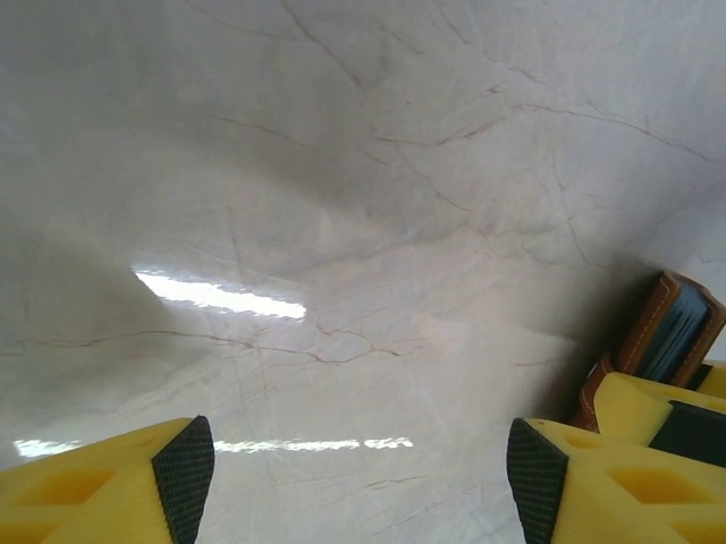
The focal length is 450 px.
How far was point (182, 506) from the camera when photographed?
78 mm

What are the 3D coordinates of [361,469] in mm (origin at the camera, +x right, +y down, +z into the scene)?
(2, 73, 166)

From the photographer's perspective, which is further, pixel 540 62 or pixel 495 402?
pixel 495 402

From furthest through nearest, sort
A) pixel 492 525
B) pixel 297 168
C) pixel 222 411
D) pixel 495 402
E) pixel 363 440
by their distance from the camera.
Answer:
pixel 492 525, pixel 495 402, pixel 363 440, pixel 222 411, pixel 297 168

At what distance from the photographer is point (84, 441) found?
10.3cm

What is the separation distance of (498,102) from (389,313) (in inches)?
2.54

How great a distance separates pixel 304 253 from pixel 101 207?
0.144 feet

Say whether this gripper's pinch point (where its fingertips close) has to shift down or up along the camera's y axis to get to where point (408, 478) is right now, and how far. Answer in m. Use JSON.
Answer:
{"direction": "down", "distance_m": 0.052}

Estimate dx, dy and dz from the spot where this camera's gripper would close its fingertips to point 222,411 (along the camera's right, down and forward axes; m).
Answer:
(-0.037, 0.002, 0.027)

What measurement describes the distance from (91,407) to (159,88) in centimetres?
7.1

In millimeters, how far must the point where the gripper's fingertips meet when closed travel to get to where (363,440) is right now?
69

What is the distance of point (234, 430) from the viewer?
0.124 metres

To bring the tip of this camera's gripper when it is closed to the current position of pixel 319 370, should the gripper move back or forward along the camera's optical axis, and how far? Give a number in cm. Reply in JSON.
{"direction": "forward", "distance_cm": 3.7}

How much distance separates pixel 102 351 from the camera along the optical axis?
95mm

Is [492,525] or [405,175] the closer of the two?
[405,175]

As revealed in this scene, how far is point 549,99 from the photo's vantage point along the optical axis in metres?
0.122

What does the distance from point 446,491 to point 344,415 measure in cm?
10.0

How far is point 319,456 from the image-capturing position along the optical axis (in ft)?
0.490

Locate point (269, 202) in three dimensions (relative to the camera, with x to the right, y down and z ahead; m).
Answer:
(-0.019, -0.015, 0.097)

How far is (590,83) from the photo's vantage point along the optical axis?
127 mm

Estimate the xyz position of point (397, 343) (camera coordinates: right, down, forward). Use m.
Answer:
(0.013, 0.022, 0.141)

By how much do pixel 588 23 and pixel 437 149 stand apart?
5.3 centimetres

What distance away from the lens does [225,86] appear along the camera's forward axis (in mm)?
81

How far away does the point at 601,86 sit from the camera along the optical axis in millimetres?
130

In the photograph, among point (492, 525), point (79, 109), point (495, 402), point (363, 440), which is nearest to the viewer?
point (79, 109)

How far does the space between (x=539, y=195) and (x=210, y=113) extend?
102 mm

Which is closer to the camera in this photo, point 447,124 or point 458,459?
point 447,124
